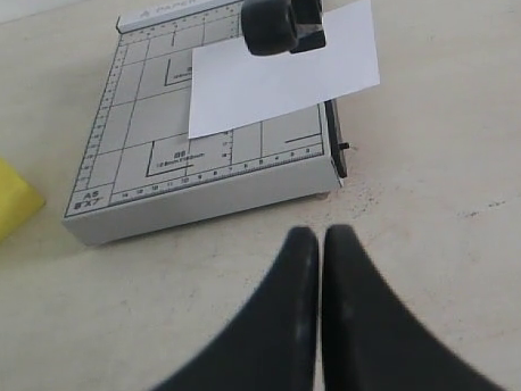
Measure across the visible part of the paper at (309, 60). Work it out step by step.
True size ≈ 13.8 cm
Edge pixels: (191, 95), (375, 42)
Size in pixels = √((375 - 191)² + (95 - 42)²) = 191 px
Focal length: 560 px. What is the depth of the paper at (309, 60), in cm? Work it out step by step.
Distance = focal length · true size / size in pixels = 560 · 13.8 / 191 = 40.5 cm
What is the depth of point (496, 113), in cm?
36.9
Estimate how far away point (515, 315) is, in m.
0.28
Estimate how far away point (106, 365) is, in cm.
31.7
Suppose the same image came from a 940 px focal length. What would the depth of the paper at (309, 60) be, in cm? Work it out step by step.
Distance = focal length · true size / size in pixels = 940 · 13.8 / 191 = 67.9 cm
